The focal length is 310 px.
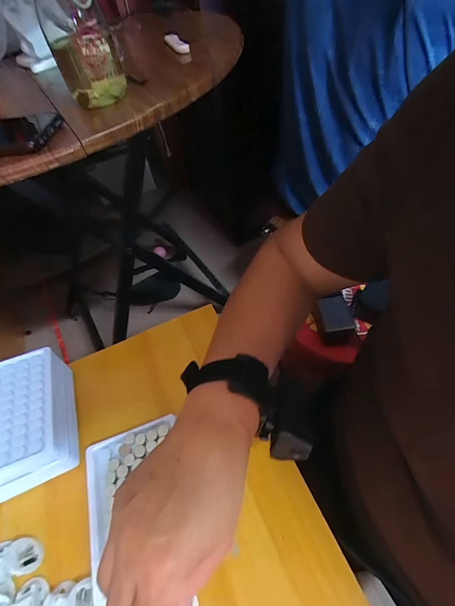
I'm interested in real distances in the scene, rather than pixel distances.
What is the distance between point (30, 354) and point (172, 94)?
0.378 meters

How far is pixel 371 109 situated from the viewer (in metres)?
0.560

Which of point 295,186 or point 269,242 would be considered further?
point 295,186

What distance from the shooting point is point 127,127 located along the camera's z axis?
361mm

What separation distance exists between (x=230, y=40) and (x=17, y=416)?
61.6 cm

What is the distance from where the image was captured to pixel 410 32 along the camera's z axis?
17.10 inches

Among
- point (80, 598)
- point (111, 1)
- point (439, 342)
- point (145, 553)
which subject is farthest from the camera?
point (111, 1)

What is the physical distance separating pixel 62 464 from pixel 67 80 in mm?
446

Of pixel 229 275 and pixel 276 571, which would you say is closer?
pixel 276 571

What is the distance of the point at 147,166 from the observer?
1.172 m

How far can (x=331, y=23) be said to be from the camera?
21.69 inches

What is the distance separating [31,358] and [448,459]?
0.407 metres

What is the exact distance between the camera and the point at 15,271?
3.215 ft

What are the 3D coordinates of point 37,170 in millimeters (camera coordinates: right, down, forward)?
(-209, -145, 343)

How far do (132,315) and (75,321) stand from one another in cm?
21.3

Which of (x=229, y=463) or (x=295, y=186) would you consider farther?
(x=295, y=186)

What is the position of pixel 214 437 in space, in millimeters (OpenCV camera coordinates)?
(-8, 89, 208)

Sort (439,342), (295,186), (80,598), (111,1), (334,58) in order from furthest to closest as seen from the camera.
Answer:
(111,1) → (295,186) → (334,58) → (80,598) → (439,342)

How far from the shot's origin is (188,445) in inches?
8.16

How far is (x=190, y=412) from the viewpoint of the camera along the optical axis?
0.232m

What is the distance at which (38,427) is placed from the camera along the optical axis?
318mm

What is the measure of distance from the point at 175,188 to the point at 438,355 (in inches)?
55.01

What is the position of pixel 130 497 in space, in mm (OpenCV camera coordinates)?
(-61, 122, 197)
